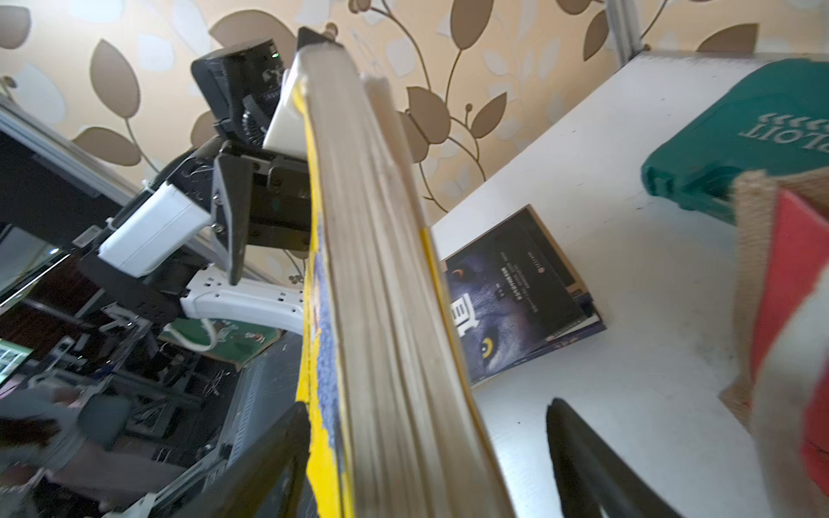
**Question:** gap between jaw tips and the book at [522, 301]?
**Answer:** 25.9 centimeters.

